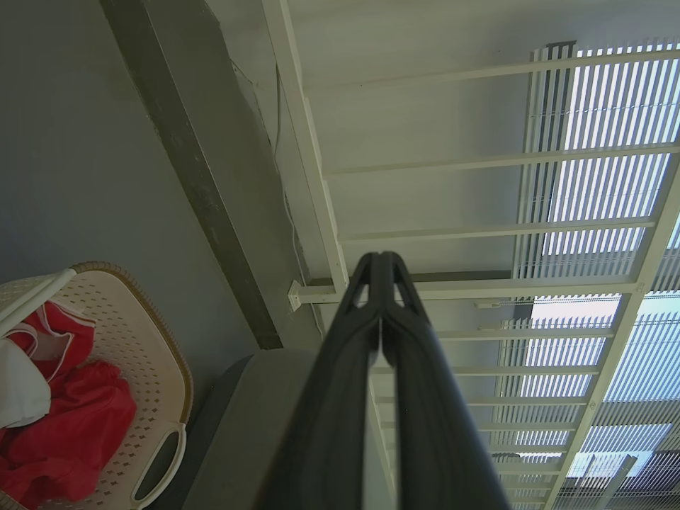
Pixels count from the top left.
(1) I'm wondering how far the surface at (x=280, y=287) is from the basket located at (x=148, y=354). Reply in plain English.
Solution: I get 0.514 m.
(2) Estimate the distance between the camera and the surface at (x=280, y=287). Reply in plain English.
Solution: 1.013 m or so.
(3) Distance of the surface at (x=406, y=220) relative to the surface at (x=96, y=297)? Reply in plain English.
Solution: Best guess: 0.789 m.
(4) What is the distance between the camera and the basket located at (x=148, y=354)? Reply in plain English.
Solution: Roughly 0.512 m from the viewpoint.
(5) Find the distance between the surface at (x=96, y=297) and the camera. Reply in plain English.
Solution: Close to 0.444 m.
